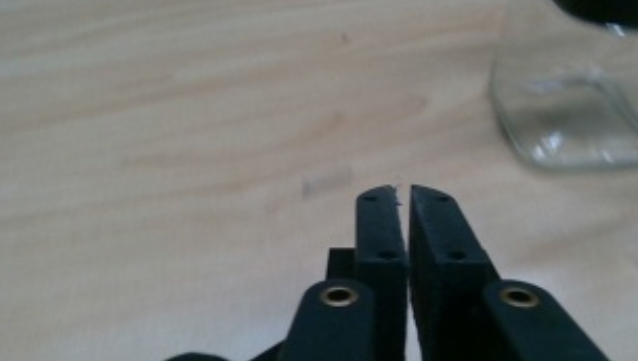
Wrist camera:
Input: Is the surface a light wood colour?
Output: Yes
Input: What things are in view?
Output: A black gripper, a clear container with a dark top, and a pale wood-grain surface
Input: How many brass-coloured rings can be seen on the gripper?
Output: Two
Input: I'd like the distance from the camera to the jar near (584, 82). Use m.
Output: 0.227 m.
